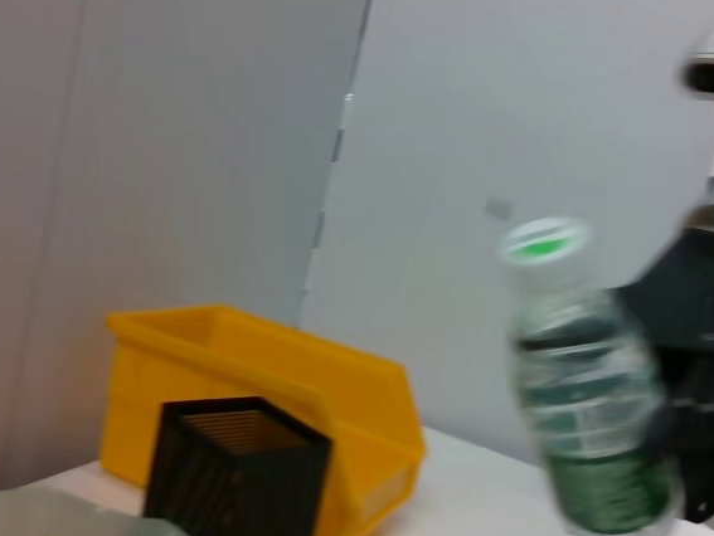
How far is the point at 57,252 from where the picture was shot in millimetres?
568

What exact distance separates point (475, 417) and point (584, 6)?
45.9cm

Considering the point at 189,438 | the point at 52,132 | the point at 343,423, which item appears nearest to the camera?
the point at 189,438

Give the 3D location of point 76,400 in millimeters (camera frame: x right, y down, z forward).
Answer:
(-226, 107, 622)

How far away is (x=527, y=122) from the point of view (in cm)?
83.4

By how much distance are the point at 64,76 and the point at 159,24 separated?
103mm

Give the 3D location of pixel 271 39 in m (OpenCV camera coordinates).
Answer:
(-0.083, -0.222, 0.749)

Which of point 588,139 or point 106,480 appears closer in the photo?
point 106,480

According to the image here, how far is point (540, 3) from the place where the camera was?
0.822 m

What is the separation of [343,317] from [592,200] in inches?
12.11

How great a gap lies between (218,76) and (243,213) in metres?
0.148

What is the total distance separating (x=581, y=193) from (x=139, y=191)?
0.462m

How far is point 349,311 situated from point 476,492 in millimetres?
270

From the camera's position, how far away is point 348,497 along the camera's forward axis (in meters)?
0.495

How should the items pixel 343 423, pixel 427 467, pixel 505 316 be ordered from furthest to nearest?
pixel 505 316
pixel 427 467
pixel 343 423

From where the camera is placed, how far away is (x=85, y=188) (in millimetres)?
577

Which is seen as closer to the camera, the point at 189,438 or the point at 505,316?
the point at 189,438

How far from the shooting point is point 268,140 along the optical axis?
0.788m

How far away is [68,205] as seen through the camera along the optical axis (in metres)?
0.567

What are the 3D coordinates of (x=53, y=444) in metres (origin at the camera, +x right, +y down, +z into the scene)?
(-0.240, 0.140, 0.612)

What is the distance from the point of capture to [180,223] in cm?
68.9

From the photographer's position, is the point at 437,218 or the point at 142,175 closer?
the point at 142,175

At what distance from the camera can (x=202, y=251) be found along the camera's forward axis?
73.0cm
